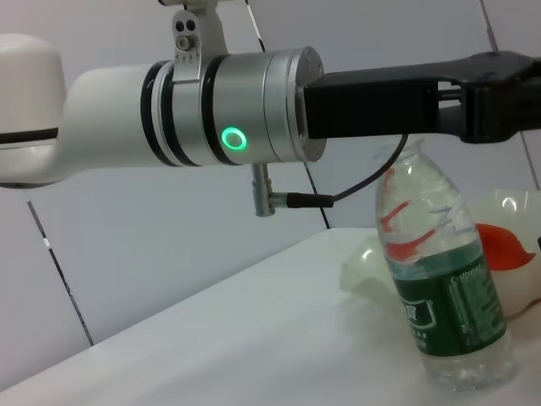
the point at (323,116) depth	31.8 centimetres.
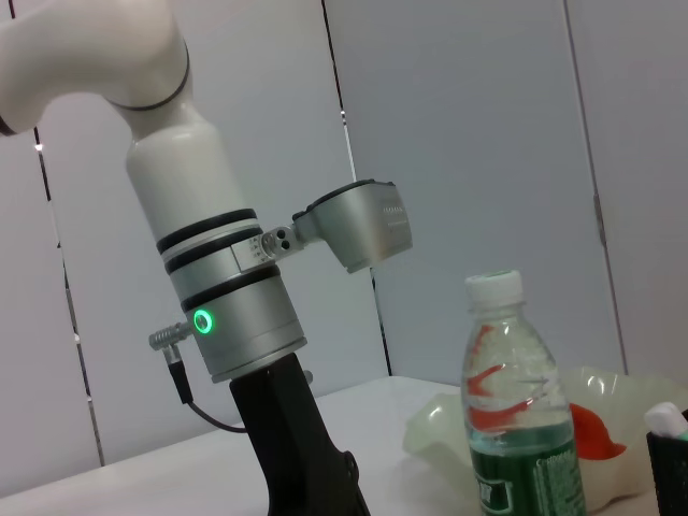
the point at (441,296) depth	82.1 centimetres.
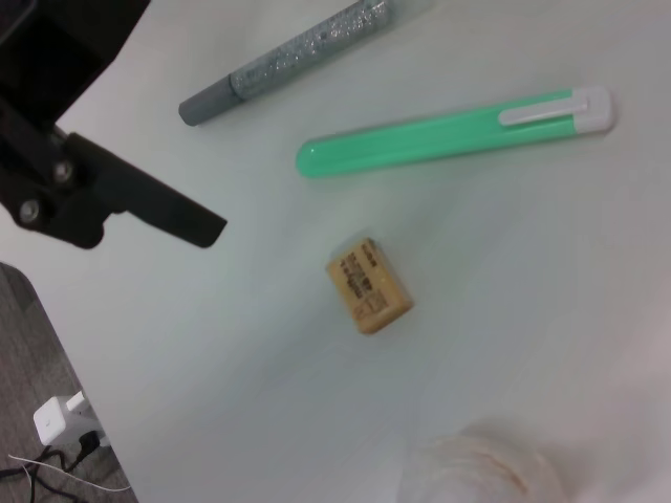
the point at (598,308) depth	21.5 centimetres.
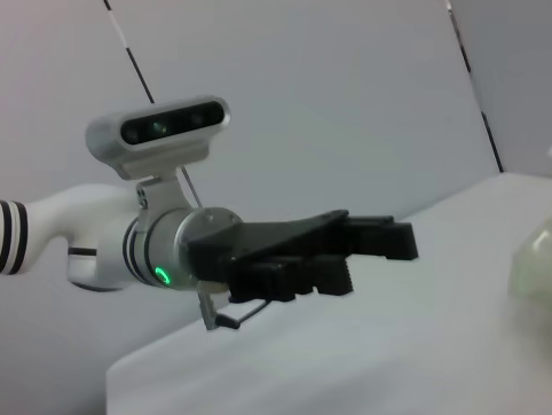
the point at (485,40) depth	86.6 centimetres.
